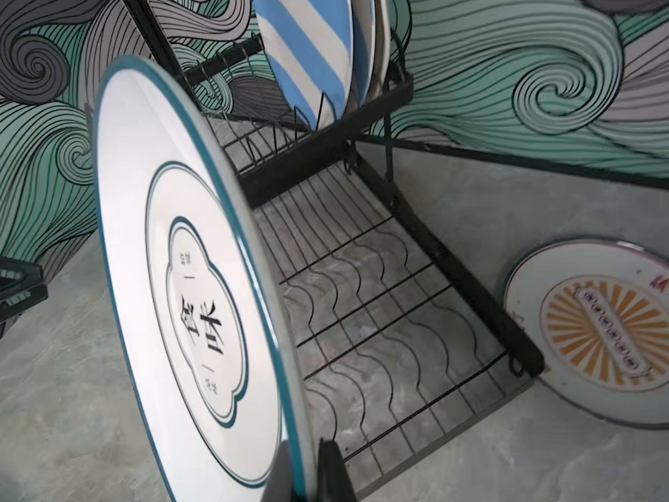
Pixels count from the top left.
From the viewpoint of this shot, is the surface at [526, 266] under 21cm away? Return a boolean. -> false
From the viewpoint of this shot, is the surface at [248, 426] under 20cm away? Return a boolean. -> true
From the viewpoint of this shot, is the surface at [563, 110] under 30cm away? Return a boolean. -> false
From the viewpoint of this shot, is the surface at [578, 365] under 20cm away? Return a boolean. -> false
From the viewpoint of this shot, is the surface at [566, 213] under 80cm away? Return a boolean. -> true
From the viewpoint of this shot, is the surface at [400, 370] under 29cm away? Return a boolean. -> false
